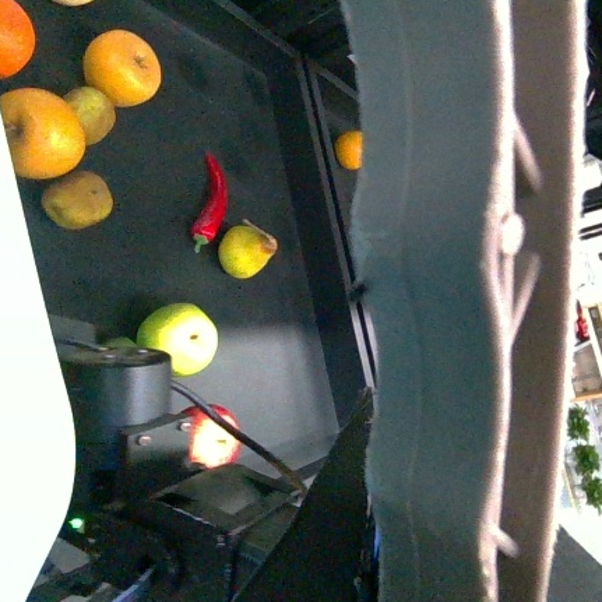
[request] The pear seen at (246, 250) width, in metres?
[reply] ~0.068 m.
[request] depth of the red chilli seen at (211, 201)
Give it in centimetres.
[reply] ~74.1 cm.
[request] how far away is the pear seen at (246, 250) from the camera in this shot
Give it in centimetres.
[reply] ~72.9 cm.
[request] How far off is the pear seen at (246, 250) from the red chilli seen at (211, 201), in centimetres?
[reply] ~8.3 cm.
